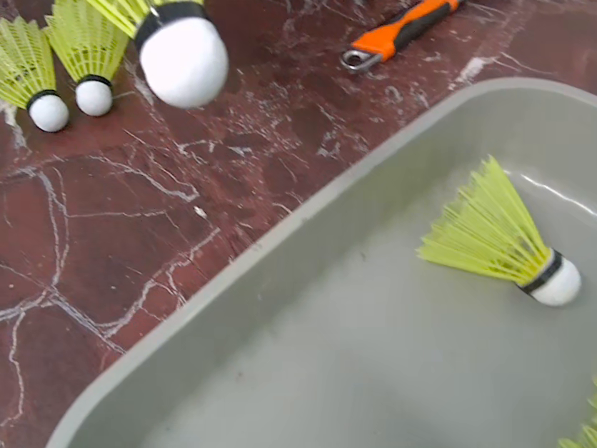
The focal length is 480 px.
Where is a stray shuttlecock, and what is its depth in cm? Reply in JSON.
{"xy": [483, 237], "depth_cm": 25.0}
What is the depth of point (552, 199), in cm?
30.4
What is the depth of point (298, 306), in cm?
27.4
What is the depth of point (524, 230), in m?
0.26
